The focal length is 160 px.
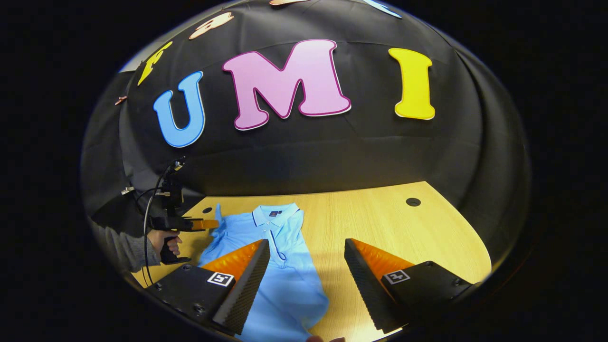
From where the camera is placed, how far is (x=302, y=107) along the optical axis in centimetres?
39.3

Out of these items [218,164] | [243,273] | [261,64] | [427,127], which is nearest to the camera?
[243,273]

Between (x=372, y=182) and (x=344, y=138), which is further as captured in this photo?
(x=372, y=182)

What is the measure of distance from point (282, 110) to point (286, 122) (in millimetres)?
44

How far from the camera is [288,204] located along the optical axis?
21.33 inches

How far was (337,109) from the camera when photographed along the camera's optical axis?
38.9cm

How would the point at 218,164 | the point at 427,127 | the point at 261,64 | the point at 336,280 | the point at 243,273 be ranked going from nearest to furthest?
the point at 243,273 → the point at 336,280 → the point at 261,64 → the point at 427,127 → the point at 218,164

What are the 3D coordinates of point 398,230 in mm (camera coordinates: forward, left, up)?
(301, -231, -154)

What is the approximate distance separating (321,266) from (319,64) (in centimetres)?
56.2

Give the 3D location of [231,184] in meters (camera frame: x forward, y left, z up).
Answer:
(0.599, 0.310, -0.045)

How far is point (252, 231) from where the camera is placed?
427 mm

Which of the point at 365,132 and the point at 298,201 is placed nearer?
the point at 365,132

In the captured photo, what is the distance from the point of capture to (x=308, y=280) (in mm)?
226

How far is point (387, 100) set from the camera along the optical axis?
35.6 cm

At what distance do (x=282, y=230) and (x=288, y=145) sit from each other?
0.29 m

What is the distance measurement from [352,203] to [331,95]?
0.38m

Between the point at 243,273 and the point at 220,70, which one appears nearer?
the point at 243,273

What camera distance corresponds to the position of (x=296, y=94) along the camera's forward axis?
373mm

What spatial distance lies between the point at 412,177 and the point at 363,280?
22.53 inches

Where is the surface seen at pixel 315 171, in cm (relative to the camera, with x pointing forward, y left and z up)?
(52.5, -3.8, 1.4)

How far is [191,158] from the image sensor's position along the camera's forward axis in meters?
0.52

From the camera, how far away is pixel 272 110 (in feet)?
1.32

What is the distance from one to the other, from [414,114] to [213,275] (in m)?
0.58
